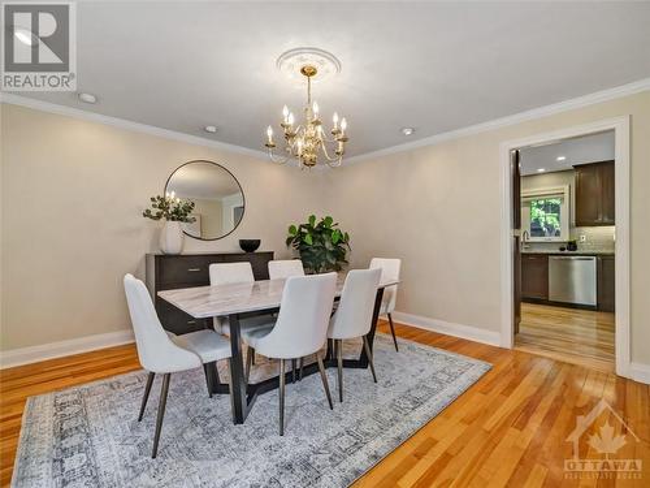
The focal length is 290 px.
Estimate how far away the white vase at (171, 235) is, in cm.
325.6
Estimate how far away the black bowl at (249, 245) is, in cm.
395.5
